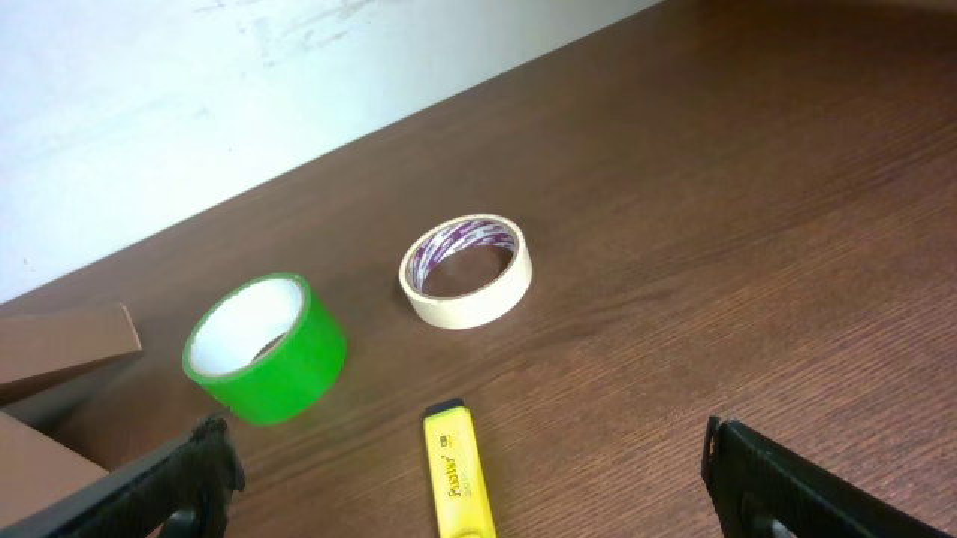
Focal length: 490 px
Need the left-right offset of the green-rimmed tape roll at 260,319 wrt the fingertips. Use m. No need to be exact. From here, 0.16 metres left.
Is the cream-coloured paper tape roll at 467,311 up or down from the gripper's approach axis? Shift down.
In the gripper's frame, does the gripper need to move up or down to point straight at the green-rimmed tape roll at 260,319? Move the gripper down.
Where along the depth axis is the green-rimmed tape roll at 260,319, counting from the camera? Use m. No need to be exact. It's about 0.36 metres away.
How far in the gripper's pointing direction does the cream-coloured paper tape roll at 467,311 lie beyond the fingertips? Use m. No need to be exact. Looks like 0.20 metres.
